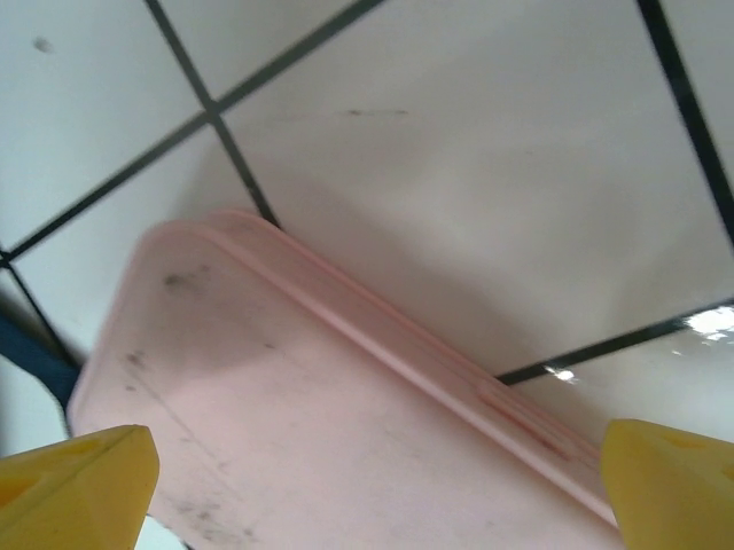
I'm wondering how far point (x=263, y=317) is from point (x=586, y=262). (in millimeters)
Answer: 78
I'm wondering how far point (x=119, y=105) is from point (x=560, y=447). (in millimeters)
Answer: 152
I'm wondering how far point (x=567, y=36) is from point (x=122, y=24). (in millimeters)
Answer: 113
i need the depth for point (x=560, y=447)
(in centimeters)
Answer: 11.4
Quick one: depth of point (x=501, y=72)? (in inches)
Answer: 4.0
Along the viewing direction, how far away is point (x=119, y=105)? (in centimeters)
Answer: 12.9
